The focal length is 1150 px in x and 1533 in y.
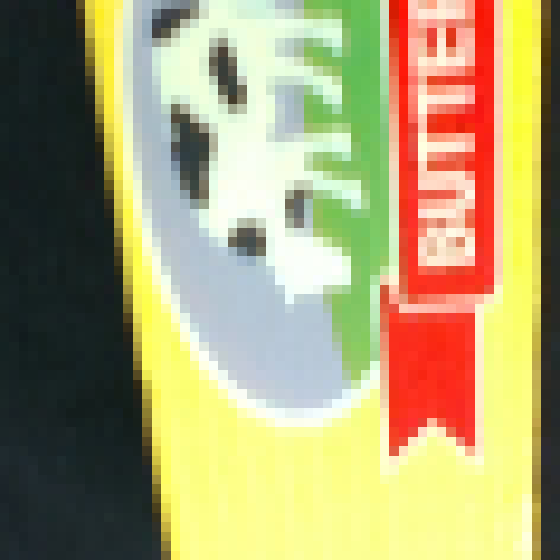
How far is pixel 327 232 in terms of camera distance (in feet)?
0.285

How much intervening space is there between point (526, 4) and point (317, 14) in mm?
15

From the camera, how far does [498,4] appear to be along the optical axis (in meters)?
0.081

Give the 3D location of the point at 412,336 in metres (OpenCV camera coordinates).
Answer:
(0.010, 0.003, 0.091)

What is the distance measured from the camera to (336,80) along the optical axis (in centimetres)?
8.1

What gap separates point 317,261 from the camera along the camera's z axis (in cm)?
8.8

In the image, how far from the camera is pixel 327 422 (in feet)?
0.312

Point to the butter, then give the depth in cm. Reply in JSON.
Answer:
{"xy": [280, 61], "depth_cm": 8.0}

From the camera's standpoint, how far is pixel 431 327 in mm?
91

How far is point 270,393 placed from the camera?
0.094m

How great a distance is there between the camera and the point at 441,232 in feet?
0.287

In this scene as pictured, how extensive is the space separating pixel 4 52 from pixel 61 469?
4.2 centimetres

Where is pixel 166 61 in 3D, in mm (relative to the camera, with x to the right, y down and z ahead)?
(-8, -11, 79)
